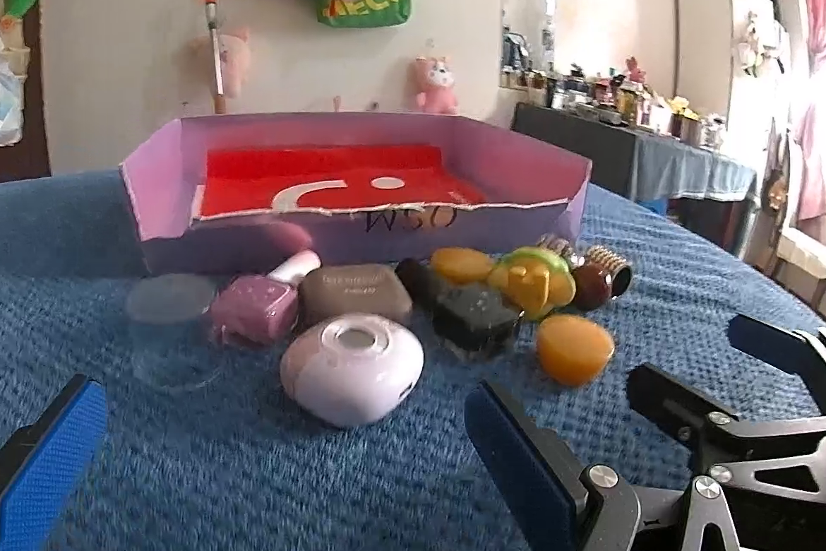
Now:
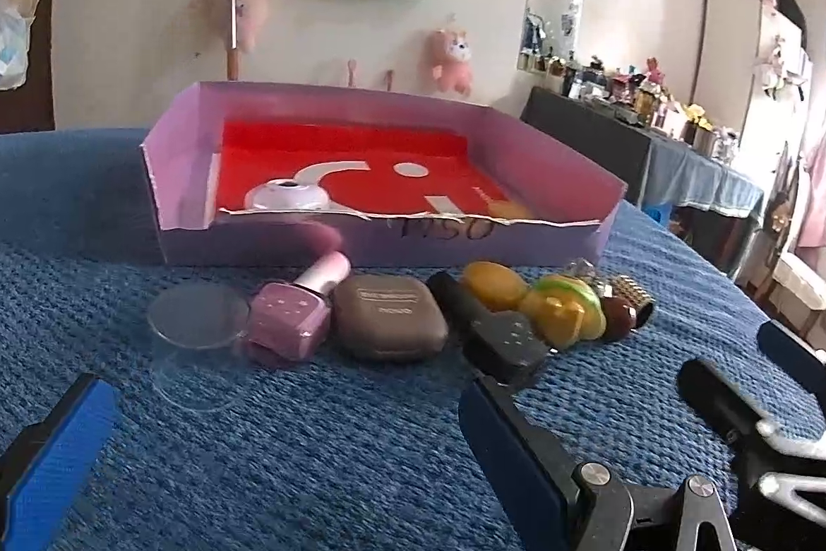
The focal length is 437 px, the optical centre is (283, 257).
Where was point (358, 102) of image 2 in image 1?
[332, 124]
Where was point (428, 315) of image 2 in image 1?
[393, 292]
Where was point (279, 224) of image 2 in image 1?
[249, 227]
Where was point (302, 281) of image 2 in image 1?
[272, 274]
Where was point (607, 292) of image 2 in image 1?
[580, 262]
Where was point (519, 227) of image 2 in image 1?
[484, 212]
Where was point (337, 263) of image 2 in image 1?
[306, 259]
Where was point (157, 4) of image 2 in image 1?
[144, 56]
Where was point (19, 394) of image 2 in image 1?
[14, 387]
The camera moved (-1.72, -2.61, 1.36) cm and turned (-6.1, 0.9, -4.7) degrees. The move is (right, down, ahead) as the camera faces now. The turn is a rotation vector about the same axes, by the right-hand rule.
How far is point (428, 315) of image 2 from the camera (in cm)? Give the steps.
Match in image 1: (393, 292)
Lens distortion: small
Corrected for the turn = (393, 292) rotated by (6.1, -0.9, 4.7) degrees = (384, 254)
Shift in y = 254 - 315 = -61 px
Pixels from centre = 254 - 257 = -3 px
Depth = (focal length × move down - pixels from centre × move ahead) / shift = (437 × (-2.61) - (-3) × 1.36) / (-61) = (-1140.57 - (-4.08)) / (-61) = -1136.49 / (-61) = 18.6 cm
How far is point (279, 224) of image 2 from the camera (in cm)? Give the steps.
Match in image 1: (249, 227)
Lens distortion: small
Corrected for the turn = (249, 227) rotated by (6.1, -0.9, 4.7) degrees = (246, 177)
Shift in y = 177 - 224 = -47 px
Pixels from centre = 177 - 257 = -80 px
Depth = (focal length × move down - pixels from centre × move ahead) / shift = (437 × (-2.61) - (-80) × 1.36) / (-47) = (-1140.57 - (-108.8)) / (-47) = -1031.77 / (-47) = 22.0 cm
